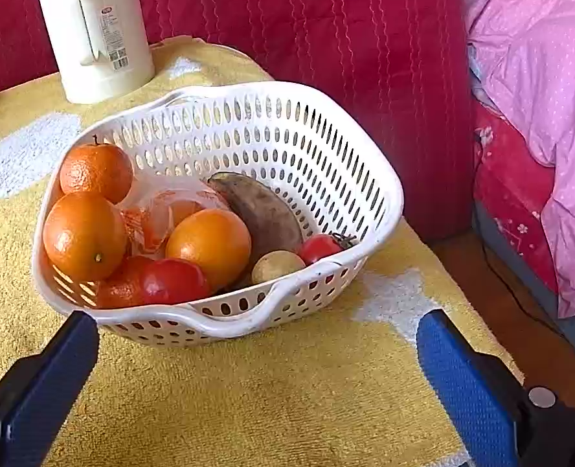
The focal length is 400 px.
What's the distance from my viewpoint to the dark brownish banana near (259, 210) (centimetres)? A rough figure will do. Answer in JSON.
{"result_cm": 23}

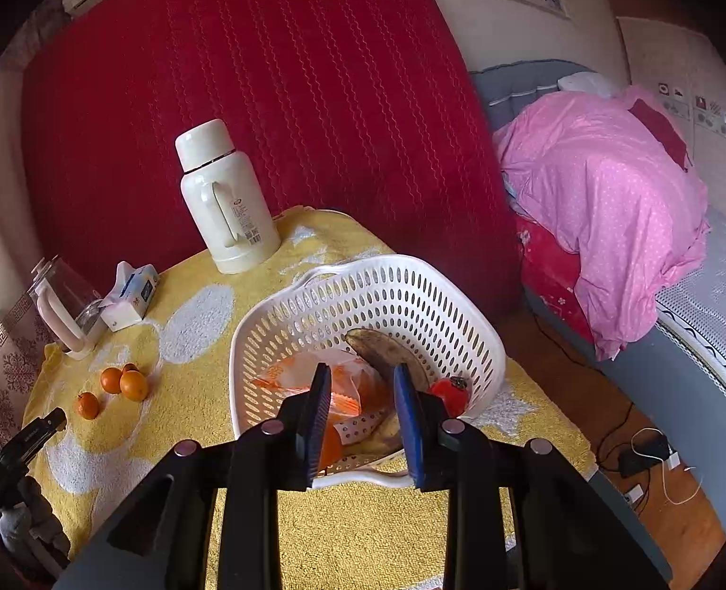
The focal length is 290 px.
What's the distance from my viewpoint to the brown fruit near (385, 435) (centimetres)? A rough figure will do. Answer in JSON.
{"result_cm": 18}

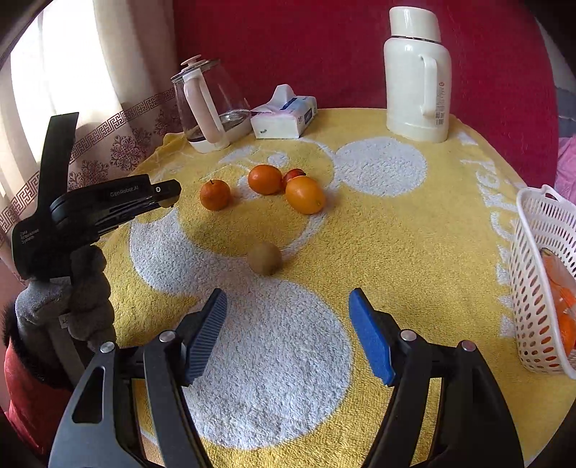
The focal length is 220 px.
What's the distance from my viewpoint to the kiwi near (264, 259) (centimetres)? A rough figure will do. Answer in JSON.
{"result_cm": 18}

